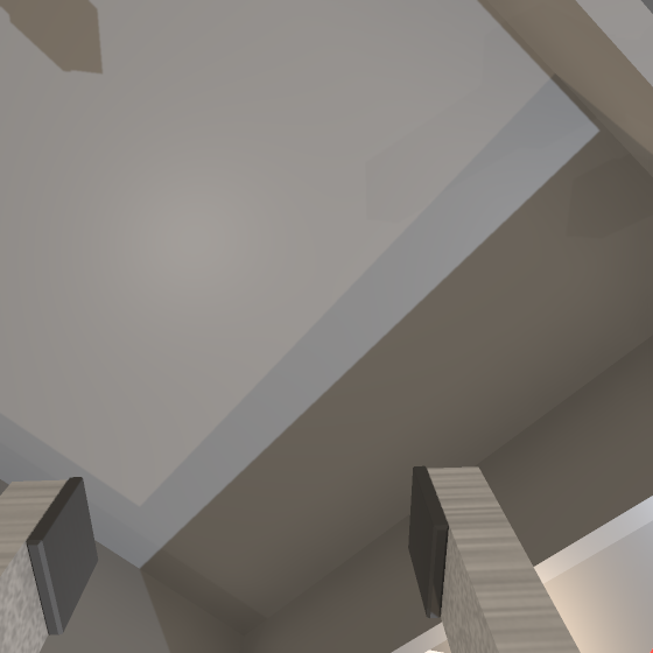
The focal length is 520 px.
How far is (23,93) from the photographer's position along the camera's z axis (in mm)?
182

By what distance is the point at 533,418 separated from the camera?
21.3 cm

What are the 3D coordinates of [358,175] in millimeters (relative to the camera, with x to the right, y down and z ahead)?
(11, -52, 180)

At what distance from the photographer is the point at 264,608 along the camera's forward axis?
281 millimetres

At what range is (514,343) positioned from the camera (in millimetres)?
200

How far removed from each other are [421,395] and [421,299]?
43mm

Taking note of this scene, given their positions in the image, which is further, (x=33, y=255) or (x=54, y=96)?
(x=33, y=255)

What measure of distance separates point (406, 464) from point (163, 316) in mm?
121

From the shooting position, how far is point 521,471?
0.657 feet

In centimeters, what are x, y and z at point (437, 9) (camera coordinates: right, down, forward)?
(3.3, -9.5, 15.7)

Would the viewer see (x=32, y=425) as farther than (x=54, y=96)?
Yes

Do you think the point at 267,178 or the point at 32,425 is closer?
the point at 267,178

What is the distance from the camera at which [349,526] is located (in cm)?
24.9

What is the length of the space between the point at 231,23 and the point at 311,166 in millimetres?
50

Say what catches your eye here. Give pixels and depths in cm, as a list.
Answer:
- bin [321,297]: 20.1 cm

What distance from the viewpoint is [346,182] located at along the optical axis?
182mm

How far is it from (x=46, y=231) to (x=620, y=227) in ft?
0.689

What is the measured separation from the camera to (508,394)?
0.210 m
